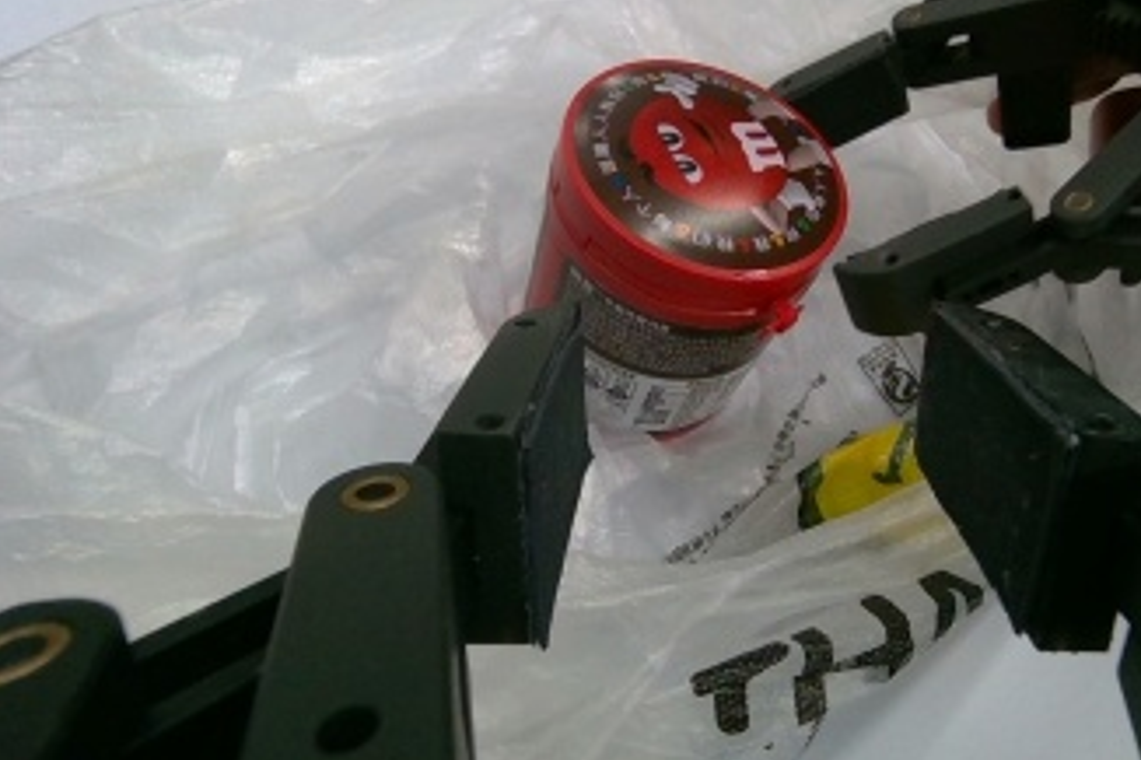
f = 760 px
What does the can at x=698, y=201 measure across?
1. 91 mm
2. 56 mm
2
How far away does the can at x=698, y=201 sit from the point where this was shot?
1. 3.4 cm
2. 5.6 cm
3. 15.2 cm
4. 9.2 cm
3
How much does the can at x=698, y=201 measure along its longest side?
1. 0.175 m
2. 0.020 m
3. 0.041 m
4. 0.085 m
4
